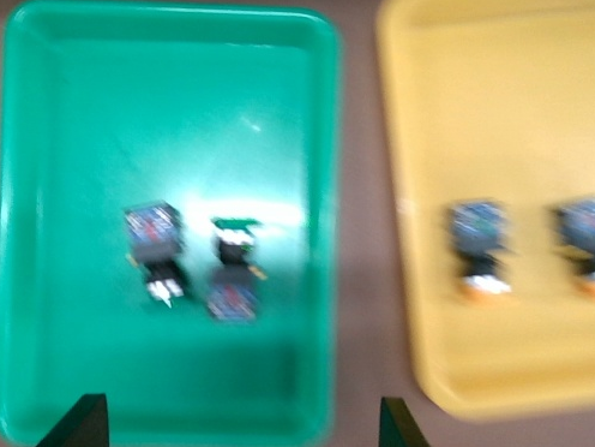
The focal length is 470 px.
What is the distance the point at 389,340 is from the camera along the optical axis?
375 millimetres

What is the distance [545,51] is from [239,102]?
0.840 ft

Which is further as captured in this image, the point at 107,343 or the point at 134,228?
the point at 107,343

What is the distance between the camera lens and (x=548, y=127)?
1.287 feet

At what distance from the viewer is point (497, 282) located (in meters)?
0.36

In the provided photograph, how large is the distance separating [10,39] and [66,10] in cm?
4.6

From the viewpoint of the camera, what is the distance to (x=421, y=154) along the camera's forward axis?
1.257ft

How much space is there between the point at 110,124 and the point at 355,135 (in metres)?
0.20

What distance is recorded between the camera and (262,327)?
36.9 centimetres

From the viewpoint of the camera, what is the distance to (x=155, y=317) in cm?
36.4

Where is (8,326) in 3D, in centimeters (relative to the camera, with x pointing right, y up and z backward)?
(-21.6, -7.7, -33.4)

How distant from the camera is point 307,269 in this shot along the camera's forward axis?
36.9 centimetres

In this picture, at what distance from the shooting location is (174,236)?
340 millimetres

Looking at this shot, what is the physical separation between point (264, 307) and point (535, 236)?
0.23 metres

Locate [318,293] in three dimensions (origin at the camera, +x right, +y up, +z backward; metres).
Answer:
(0.016, -0.054, -0.355)

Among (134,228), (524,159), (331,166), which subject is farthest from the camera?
(524,159)

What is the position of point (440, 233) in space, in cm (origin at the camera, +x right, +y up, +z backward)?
(11.6, -0.9, -38.2)

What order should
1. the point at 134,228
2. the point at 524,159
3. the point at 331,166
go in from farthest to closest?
the point at 524,159, the point at 331,166, the point at 134,228

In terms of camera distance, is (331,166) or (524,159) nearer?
(331,166)

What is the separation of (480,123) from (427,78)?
0.06 meters

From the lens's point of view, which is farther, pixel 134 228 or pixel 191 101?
pixel 191 101

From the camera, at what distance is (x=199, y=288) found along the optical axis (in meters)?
0.37

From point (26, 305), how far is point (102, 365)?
75mm
